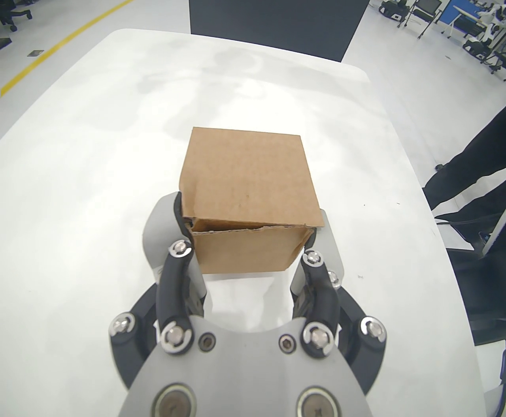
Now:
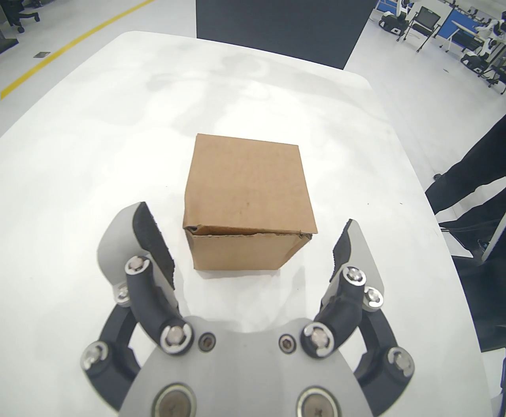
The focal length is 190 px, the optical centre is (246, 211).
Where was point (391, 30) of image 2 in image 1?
[392, 16]
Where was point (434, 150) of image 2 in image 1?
[435, 140]
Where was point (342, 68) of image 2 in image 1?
[340, 60]
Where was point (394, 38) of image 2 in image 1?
[395, 24]
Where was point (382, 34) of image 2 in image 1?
[382, 20]
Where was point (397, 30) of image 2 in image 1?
[398, 17]
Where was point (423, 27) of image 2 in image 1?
[424, 12]
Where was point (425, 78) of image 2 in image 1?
[426, 66]
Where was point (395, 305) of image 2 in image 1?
[392, 310]
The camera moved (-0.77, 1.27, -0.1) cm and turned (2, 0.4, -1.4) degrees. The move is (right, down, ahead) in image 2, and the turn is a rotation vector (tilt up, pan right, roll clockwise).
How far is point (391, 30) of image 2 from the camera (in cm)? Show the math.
In image 1: (392, 16)
Lens distortion: too large to triangulate
Estimated depth ≈ 422.7 cm
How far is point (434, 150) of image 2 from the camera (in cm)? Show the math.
In image 1: (435, 140)
Lens distortion: too large to triangulate
Estimated depth ≈ 165.2 cm
